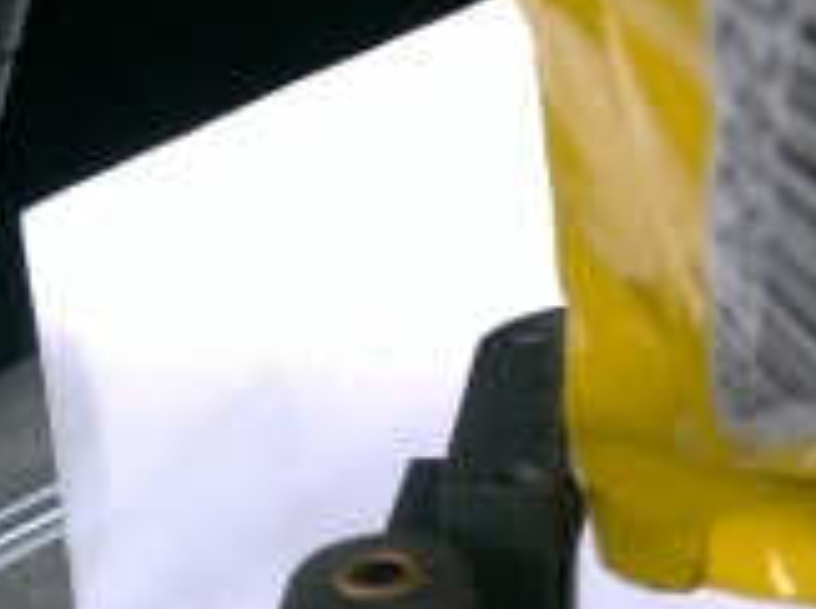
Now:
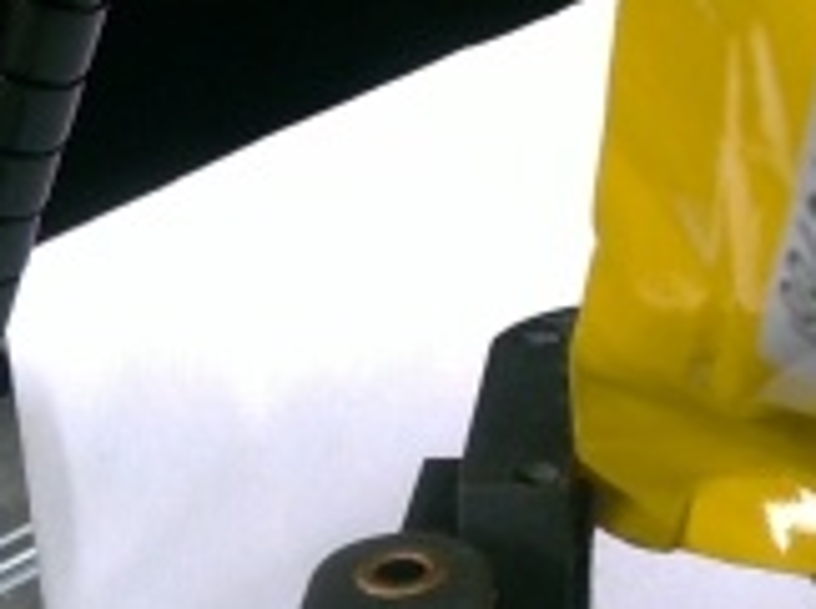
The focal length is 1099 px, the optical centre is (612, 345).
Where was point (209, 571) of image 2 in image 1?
[226, 529]
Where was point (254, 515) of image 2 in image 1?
[274, 475]
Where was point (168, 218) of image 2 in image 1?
[201, 178]
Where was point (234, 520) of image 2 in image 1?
[254, 480]
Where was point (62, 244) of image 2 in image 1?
[95, 200]
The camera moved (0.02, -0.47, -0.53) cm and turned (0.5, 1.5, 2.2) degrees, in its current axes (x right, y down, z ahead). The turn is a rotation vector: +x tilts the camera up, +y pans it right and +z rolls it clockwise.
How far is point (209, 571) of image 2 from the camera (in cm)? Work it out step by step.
Match in image 1: (226, 529)
Lens distortion: small
Corrected for the turn = (226, 529) rotated by (-0.5, -1.5, -2.2) degrees = (200, 556)
Parallax in y = 556 - 571 = -15 px
Pixels from centre = 556 - 345 = 211 px
Depth = (focal length · move down - pixels from centre · move ahead) / parallax = (1099 · (-0.47) - 211 · (-0.53)) / (-15) = (-516.53 - (-111.83)) / (-15) = -404.7 / (-15) = 27.0 cm
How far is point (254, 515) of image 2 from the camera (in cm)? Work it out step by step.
Match in image 1: (274, 475)
Lens distortion: small
Corrected for the turn = (274, 475) rotated by (-0.5, -1.5, -2.2) degrees = (247, 499)
Parallax in y = 499 - 515 = -16 px
Pixels from centre = 499 - 345 = 154 px
Depth = (focal length · move down - pixels from centre · move ahead) / parallax = (1099 · (-0.47) - 154 · (-0.53)) / (-16) = (-516.53 - (-81.62)) / (-16) = -434.91 / (-16) = 27.2 cm
